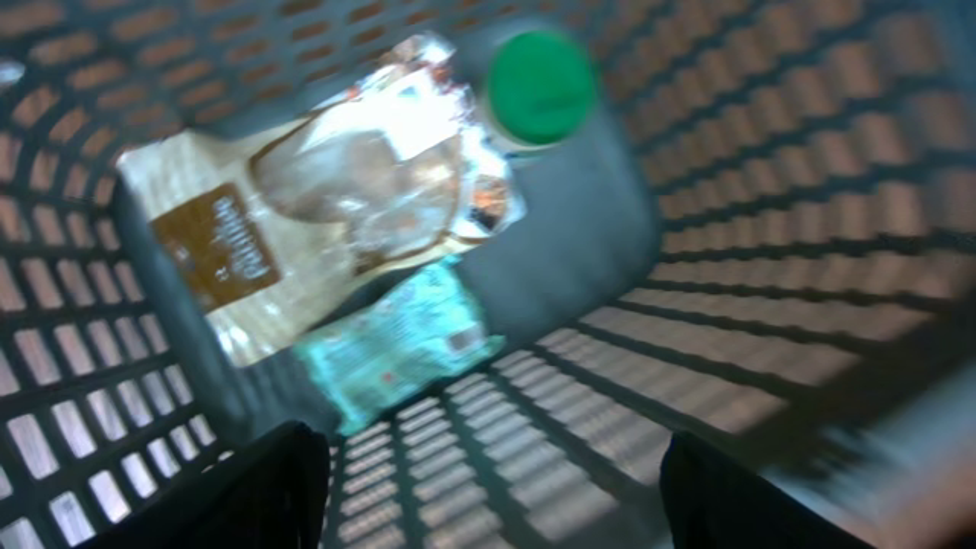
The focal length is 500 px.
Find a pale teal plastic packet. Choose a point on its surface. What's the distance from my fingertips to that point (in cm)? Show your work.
Where the fingertips would meet: pixel (484, 451), depth ≈ 9.5 cm
Pale teal plastic packet: pixel (412, 342), depth ≈ 34.1 cm
Forward = object depth - fingertip depth = 34.1 - 9.5 = 24.6 cm
Right of the fingertips ≈ -5.2 cm
Down from the fingertips ≈ 1.2 cm
Distance = sqrt(forward^2 + right^2 + down^2) = sqrt(24.6^2 + (-5.2)^2 + 1.2^2) = 25.2 cm
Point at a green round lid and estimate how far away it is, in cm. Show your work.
Pixel: (540, 77)
Edge pixels: (542, 32), (542, 144)
Size in pixels = 144 - 32 = 112 px
Physical size ≈ 6.8 cm
Depth = focal length * physical size / size in pixels = 500 * 6.8 / 112 = 30.4 cm
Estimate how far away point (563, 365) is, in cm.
29.8
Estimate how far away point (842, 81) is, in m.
0.232
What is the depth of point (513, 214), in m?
0.360
